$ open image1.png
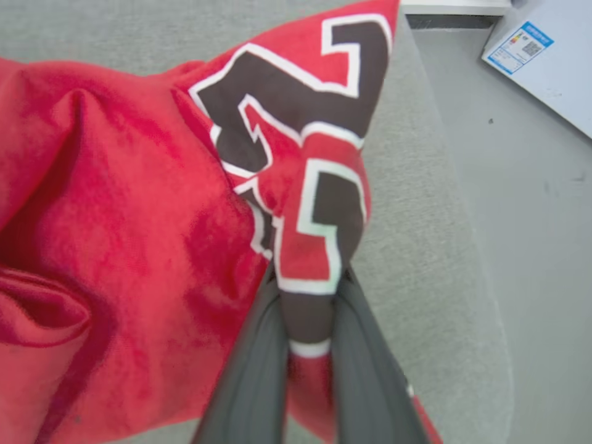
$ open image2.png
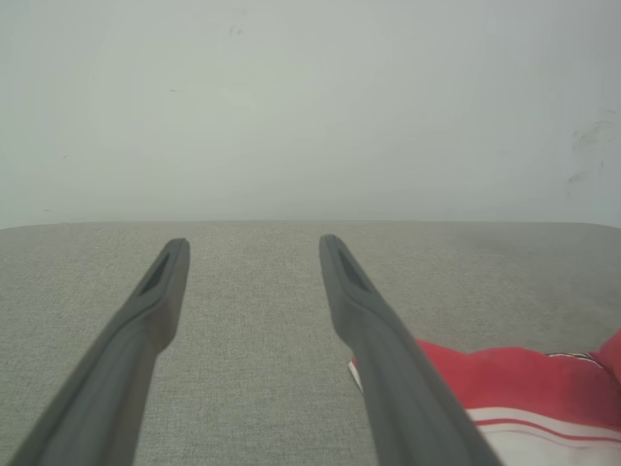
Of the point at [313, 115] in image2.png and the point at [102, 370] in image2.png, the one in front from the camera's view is the point at [102, 370] in image2.png.
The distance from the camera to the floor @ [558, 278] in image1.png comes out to 0.576 m.
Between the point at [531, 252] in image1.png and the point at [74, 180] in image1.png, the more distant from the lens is the point at [531, 252] in image1.png.
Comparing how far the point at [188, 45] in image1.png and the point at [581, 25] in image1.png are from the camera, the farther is the point at [581, 25] in image1.png.
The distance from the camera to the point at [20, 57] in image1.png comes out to 0.144 m.
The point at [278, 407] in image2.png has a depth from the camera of 0.241 m.
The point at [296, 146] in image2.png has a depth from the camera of 0.620 m.
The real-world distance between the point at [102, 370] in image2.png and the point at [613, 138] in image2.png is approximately 0.994 m.
